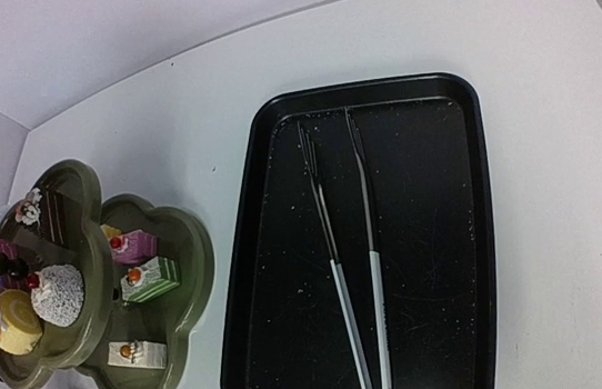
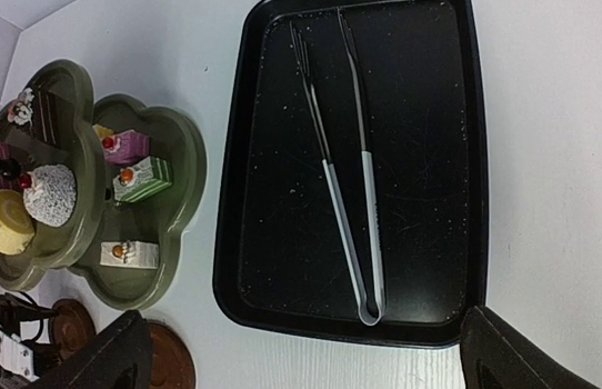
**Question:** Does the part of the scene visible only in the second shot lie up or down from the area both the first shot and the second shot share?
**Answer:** Down

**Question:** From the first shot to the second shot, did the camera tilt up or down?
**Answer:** Down

